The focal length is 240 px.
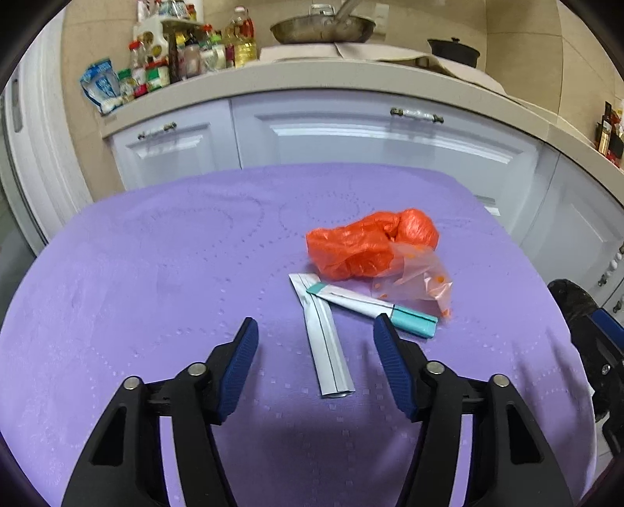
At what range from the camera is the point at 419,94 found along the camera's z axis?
35.7 centimetres

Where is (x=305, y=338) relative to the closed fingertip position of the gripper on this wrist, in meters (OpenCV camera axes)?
(-0.006, 0.014, 0.015)

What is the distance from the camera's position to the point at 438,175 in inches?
13.13

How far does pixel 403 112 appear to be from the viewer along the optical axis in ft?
1.266

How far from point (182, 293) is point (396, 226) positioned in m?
0.172

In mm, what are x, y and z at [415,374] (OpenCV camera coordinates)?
(35, 39, 72)

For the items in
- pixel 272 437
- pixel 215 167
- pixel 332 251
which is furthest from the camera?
pixel 215 167

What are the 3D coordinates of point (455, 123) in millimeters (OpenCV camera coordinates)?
(307, -303, 395)

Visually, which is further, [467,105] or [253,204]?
[467,105]

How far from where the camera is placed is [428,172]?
1.112ft

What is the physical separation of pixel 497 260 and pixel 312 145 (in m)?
0.426

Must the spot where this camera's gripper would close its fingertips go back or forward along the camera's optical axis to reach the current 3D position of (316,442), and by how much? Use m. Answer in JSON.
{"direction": "back", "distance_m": 0.030}

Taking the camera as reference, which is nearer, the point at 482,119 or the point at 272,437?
the point at 272,437

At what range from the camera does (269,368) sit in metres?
0.131

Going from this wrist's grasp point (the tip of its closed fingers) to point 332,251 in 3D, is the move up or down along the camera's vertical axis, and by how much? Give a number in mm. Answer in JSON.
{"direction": "up", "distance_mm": 41}

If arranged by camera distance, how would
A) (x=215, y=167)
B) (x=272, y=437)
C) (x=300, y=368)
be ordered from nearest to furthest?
(x=272, y=437), (x=300, y=368), (x=215, y=167)

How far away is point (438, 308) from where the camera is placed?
139 mm

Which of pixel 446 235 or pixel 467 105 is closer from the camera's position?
pixel 446 235

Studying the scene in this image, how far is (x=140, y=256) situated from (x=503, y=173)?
30.06 inches

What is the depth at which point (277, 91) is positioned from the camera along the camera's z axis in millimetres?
386

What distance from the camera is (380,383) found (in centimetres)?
12.3

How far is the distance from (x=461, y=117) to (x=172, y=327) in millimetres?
605

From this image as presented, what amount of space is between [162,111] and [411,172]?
54.7 cm

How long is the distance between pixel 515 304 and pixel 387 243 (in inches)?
5.41

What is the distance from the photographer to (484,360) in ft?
0.396

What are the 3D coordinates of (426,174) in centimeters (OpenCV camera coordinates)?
(17.4, -13.8, 32.9)

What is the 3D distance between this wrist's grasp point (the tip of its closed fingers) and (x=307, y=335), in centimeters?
2.2
